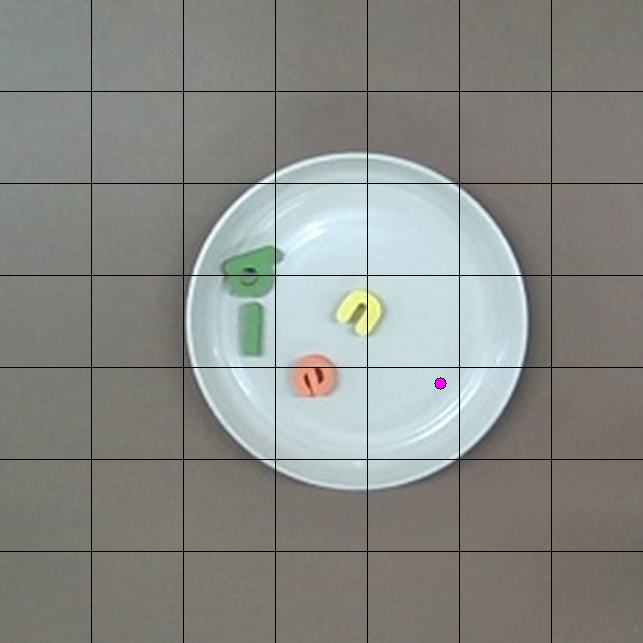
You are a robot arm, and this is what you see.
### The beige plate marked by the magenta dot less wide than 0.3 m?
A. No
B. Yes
B.

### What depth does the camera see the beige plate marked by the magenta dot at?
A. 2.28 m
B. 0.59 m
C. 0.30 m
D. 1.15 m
B.

